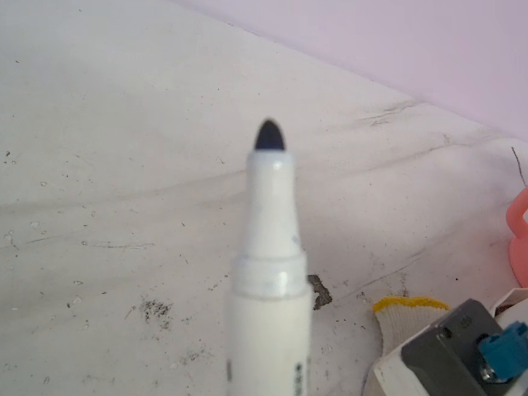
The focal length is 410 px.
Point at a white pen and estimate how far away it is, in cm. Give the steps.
Position in the image: (269, 304)
Edge pixels: (227, 368), (307, 370)
Size in the image = sqrt((307 - 227)**2 + (370 - 368)**2) = 80 px
Actual size ~ 1.2 cm
Depth = focal length * actual size / size in the image = 410 * 1.2 / 80 = 6.2 cm
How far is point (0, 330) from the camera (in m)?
0.225
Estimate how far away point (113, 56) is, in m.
0.345
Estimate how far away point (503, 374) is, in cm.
14.3
